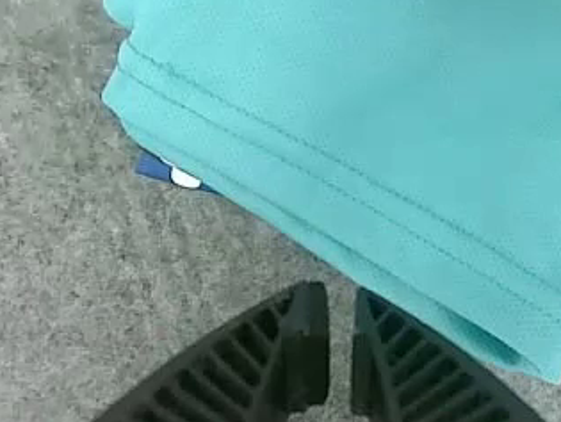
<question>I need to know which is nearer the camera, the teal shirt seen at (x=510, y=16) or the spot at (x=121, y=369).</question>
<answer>The teal shirt seen at (x=510, y=16).</answer>
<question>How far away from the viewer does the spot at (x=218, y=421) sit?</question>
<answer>Approximately 4.1 inches.</answer>
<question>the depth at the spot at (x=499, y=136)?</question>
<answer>Approximately 7.6 inches.</answer>
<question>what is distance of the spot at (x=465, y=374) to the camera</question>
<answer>Approximately 4.3 inches.</answer>
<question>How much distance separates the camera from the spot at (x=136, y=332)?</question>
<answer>Approximately 11.1 inches.</answer>
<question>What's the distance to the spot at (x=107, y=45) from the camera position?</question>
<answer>Approximately 10.7 inches.</answer>
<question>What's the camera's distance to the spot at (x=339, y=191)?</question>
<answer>Approximately 8.1 inches.</answer>
